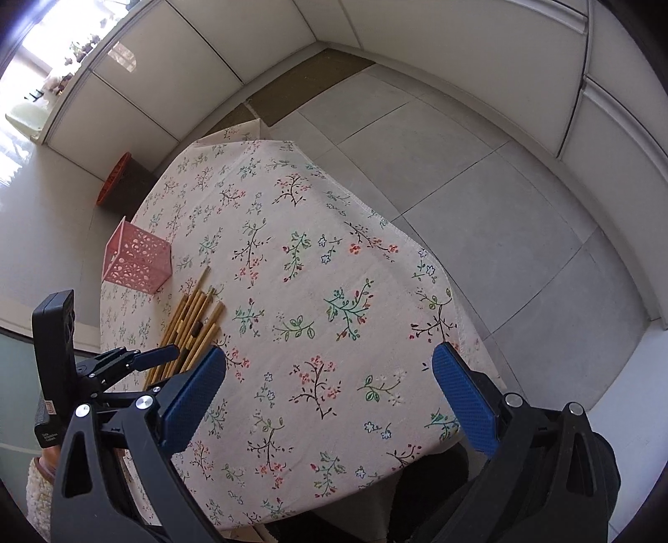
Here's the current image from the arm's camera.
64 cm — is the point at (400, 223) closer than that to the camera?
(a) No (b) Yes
b

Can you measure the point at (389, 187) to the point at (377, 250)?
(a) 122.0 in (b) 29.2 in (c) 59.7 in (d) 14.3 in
d

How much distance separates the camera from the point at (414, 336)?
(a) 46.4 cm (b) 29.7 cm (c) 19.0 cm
c

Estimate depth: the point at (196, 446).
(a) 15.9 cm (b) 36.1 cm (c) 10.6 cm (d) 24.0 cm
d

